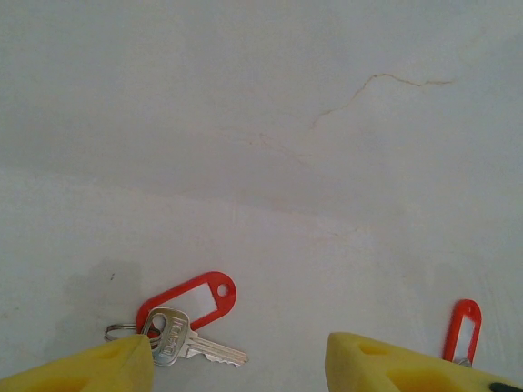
Input: Say whether the silver key located at <180, 341> is left of the gripper. Reply YES or NO.
Output: YES
Input: Say how far the tool tip is from the red key tag located at <223, 288>.
Output: roughly 7.9 centimeters
Input: How much approach distance remains between the fingertips and the silver key located at <180, 341>?
Output: roughly 5.1 centimeters
